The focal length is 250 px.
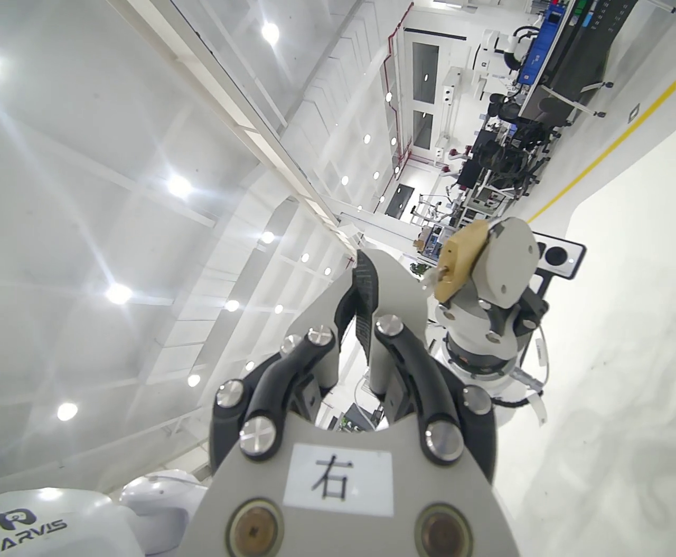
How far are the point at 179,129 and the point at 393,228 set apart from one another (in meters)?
3.922

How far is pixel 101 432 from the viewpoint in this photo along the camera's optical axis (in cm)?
292.3

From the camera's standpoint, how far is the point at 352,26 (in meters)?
3.736

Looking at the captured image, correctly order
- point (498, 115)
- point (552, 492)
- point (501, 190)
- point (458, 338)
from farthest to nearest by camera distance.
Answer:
point (501, 190), point (498, 115), point (552, 492), point (458, 338)

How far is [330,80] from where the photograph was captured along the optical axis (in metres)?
3.742

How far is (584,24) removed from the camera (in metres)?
1.731

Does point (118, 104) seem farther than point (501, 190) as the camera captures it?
No

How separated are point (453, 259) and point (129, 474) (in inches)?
216.24

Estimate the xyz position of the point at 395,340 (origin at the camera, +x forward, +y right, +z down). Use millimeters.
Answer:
(82, 17, 24)

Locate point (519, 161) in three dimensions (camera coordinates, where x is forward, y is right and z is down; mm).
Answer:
(3865, 2746, -1640)

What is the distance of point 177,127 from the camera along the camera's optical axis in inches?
106.45

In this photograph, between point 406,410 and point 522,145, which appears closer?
point 406,410

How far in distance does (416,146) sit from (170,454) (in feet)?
27.611

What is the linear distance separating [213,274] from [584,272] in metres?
3.849

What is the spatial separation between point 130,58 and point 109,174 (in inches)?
44.15

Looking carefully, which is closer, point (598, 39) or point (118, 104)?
point (598, 39)

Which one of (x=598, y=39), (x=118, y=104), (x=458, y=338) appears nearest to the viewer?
(x=458, y=338)

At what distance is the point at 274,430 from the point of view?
5.7 cm

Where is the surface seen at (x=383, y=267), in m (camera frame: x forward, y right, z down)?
(0.108, 0.017, 0.000)

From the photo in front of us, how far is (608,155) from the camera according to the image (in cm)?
189.2

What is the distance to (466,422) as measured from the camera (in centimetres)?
6.4

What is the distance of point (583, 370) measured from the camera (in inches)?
13.28

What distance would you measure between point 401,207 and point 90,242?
6093 millimetres
